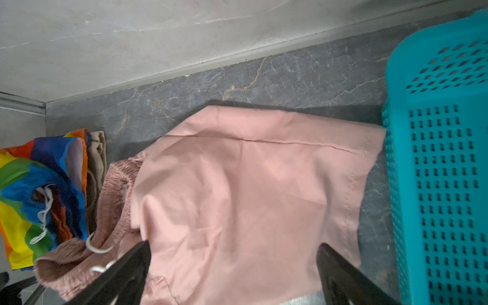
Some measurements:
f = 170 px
Centering the tool tip on the pink shorts near 251,185 calls for a sideways translation of 0.030 m to the right.
Depth-wise, along the approach, the pink shorts near 251,185 lies in front of the fingers by 0.172 m.
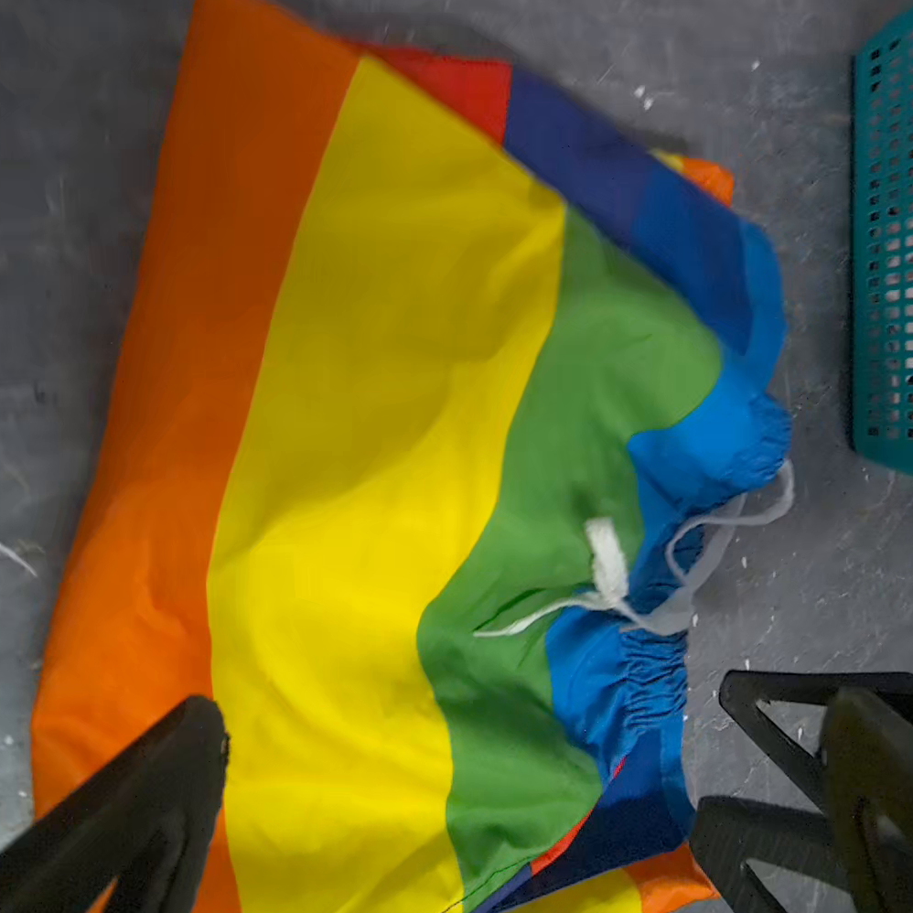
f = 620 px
Centering the tool tip on the white drawstring near 604,568 calls for a sideways translation of 0.028 m to the right.
Depth-wise, along the approach, the white drawstring near 604,568 lies in front of the fingers by 0.095 m.
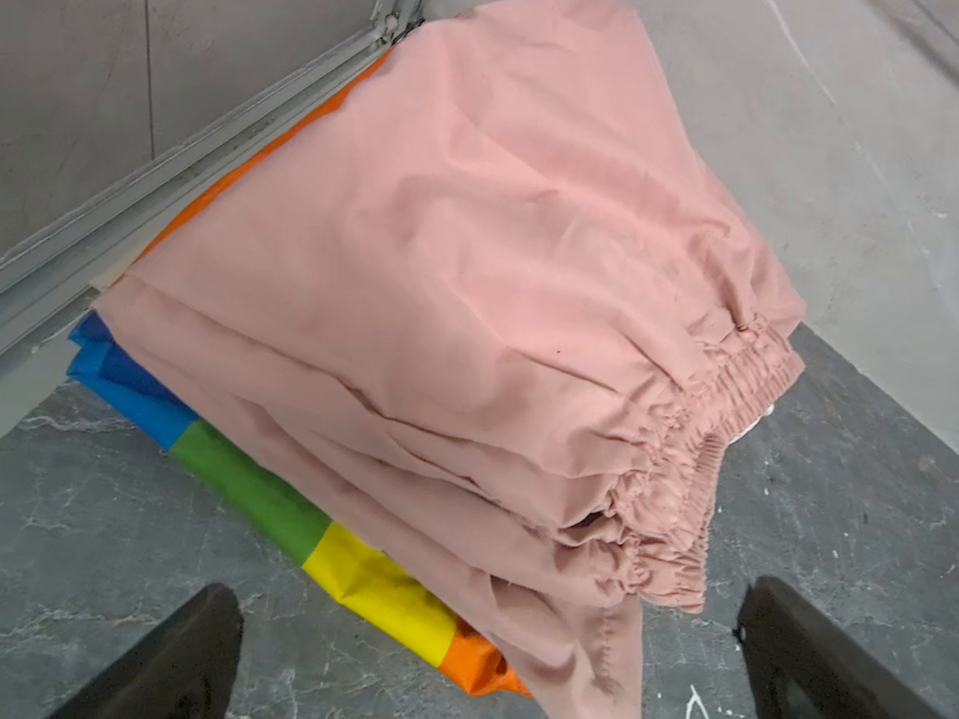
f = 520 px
Centering the tool tip on the gathered elastic waistband calls for a sideways translation of 0.094 m to the right.
Depth-wise, along the approach, the rainbow-striped shorts near 252,484 lies in front of the fingers by 0.100 m.
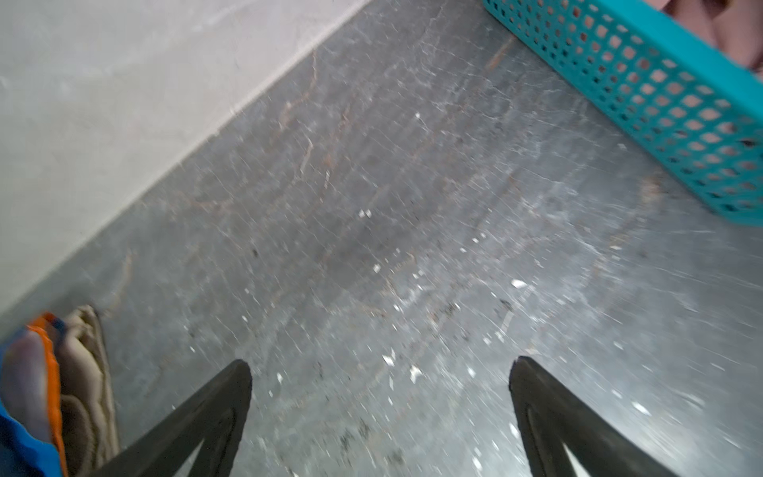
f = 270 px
Centering the tool tip on the folded beige shorts near 88,372 calls for a sideways translation of 0.347 m to the left.
Depth-wise, along the approach, the folded beige shorts near 88,372 lies in front of the fingers by 0.156 m.
